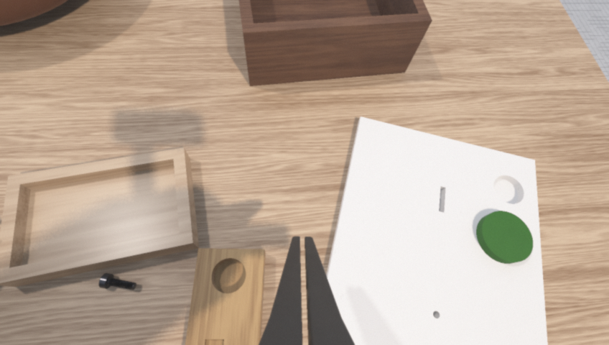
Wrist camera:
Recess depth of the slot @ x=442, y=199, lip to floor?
About 6 millimetres

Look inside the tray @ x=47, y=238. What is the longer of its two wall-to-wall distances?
About 101 millimetres

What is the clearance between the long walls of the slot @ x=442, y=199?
About 4 millimetres

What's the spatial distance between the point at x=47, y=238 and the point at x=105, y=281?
About 52 millimetres

